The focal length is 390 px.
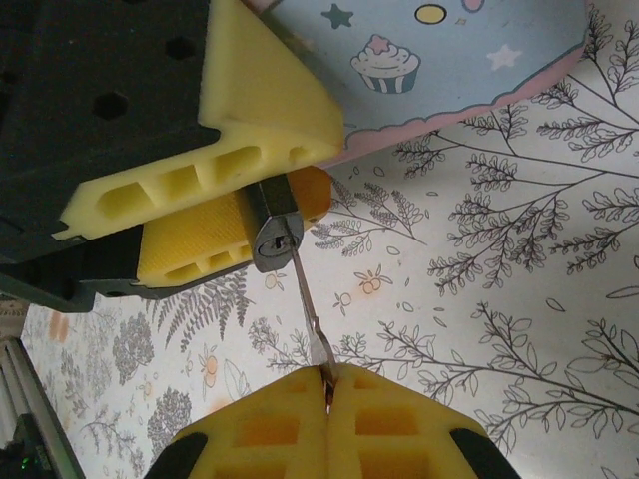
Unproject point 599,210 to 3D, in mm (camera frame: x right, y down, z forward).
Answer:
(82, -9, 114)

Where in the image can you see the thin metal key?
(307, 297)

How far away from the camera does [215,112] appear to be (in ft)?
0.23

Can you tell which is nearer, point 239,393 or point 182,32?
point 182,32

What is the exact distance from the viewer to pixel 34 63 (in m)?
0.07

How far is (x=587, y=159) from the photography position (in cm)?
11.8

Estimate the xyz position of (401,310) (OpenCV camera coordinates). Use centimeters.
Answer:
(3.1, 2.8, 15.1)

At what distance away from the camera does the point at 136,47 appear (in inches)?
2.86

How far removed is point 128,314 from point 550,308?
0.31m

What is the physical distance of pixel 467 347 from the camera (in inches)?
5.17

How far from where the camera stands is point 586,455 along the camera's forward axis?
104 millimetres

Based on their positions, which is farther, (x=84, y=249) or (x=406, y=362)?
(x=406, y=362)

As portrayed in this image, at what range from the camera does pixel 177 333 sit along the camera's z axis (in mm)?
262

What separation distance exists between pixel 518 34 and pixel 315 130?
4.9 cm

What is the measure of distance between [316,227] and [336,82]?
0.10m

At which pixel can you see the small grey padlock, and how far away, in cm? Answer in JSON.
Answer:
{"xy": [275, 239], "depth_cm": 9.6}

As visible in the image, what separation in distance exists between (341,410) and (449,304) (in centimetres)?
8.1

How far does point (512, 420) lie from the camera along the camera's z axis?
11.8cm

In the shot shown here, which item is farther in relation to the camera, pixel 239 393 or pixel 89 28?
pixel 239 393
